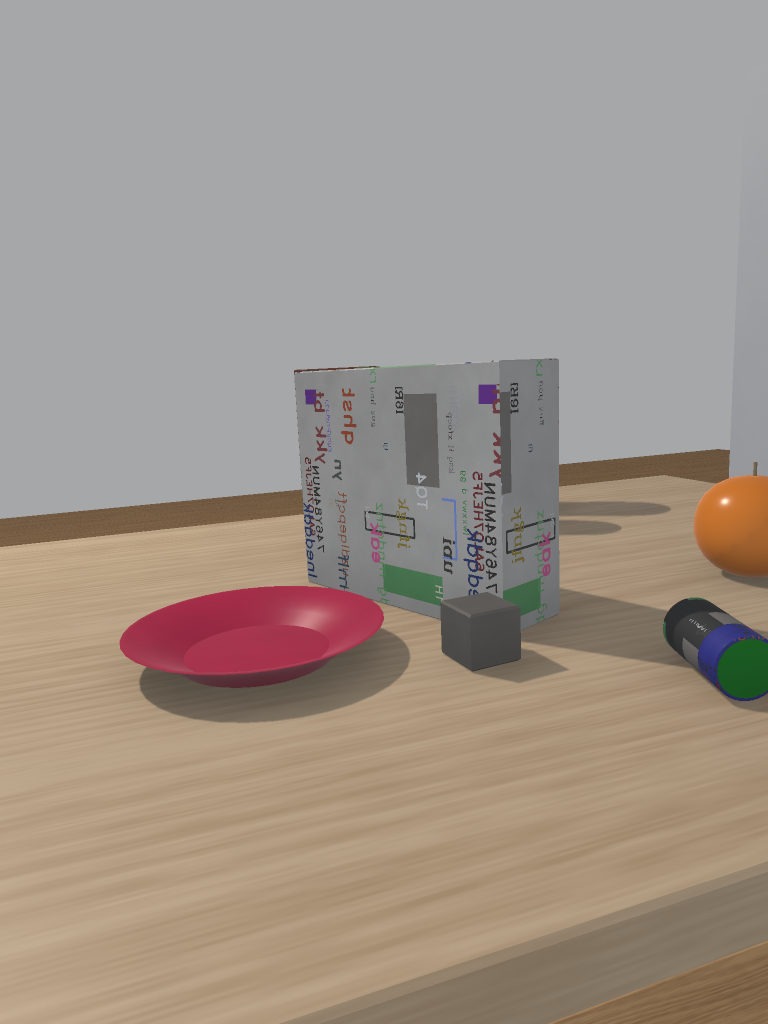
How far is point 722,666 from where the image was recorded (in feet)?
1.13

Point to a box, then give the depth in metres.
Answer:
(433,482), 0.468 metres

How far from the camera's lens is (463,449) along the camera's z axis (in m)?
0.45

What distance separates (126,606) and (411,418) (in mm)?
258

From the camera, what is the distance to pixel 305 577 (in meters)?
0.60

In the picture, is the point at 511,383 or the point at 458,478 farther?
the point at 458,478

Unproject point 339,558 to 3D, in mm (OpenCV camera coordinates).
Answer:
(-34, 35, 554)

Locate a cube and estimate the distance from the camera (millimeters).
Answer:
[480, 630], 396 millimeters

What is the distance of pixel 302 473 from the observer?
1.876ft

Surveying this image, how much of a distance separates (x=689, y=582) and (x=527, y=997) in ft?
1.27

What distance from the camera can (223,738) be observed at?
338mm

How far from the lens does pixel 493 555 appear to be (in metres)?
0.44

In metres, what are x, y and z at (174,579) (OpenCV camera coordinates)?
(-0.176, 0.057, 0.616)

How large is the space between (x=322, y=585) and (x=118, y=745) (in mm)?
257

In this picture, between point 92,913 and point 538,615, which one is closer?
point 92,913

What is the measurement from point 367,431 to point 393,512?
0.195 feet

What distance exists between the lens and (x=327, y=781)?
29.8cm

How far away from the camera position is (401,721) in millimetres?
346
